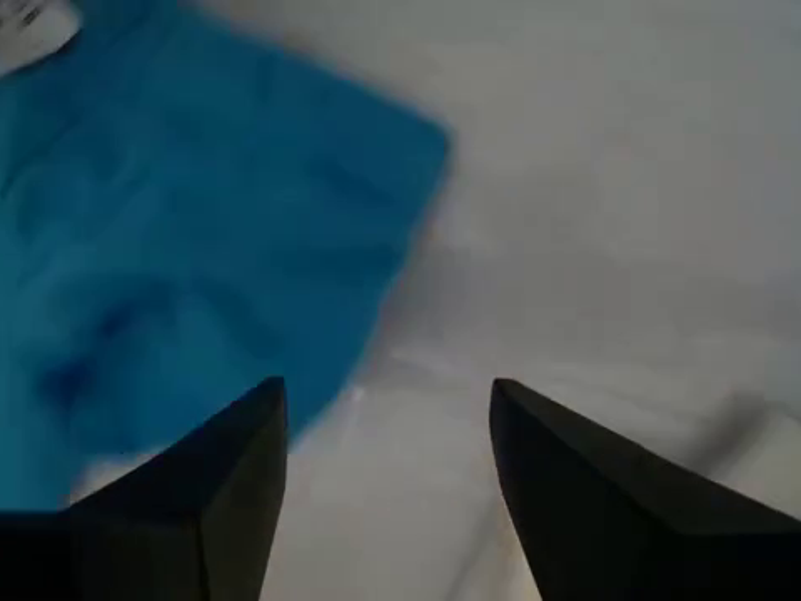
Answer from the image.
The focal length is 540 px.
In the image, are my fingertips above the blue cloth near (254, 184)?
Nope

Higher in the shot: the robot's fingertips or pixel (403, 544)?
The robot's fingertips

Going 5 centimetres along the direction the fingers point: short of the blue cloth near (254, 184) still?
Yep

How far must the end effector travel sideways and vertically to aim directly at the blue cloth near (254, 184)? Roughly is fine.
Left: 4 centimetres, up: 3 centimetres

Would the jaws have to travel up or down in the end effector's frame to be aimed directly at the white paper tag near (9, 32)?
Up

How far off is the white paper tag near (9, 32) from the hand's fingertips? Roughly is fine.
20 centimetres

